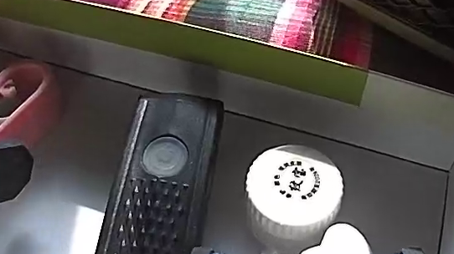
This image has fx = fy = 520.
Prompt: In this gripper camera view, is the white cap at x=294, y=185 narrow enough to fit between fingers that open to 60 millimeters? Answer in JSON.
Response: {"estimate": true}

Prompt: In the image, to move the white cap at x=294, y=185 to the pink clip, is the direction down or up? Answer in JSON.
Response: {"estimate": "up"}

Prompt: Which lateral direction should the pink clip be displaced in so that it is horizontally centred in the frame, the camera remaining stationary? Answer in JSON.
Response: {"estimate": "right"}

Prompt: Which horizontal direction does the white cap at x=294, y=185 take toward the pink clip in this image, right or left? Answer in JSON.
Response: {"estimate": "left"}

